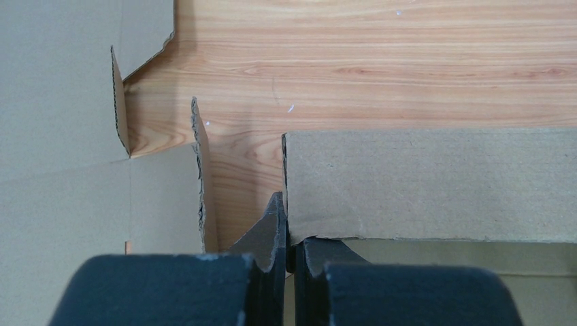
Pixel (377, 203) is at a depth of 9.5 centimeters.
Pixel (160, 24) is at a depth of 23.8 centimeters.
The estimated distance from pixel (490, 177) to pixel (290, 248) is 7.1 centimeters.
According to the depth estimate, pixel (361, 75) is 22.9 centimeters from the camera.
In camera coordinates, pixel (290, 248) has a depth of 8.8 centimeters.
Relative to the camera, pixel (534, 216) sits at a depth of 9.1 centimeters.
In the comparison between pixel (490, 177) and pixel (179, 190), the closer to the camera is pixel (490, 177).
